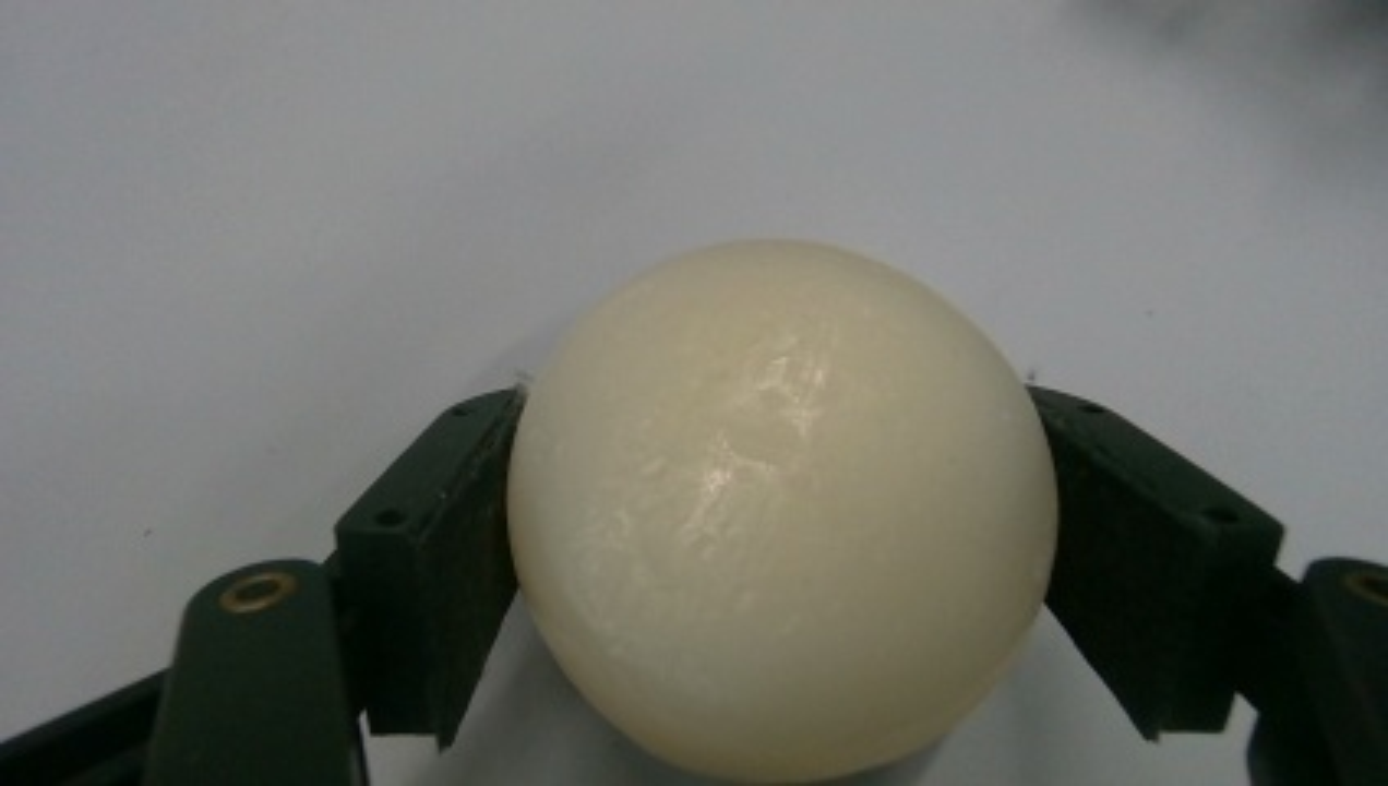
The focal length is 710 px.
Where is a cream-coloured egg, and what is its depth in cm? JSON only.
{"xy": [784, 483], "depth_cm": 7.0}
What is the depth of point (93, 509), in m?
0.110
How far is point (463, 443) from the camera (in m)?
0.081
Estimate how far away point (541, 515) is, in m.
0.075
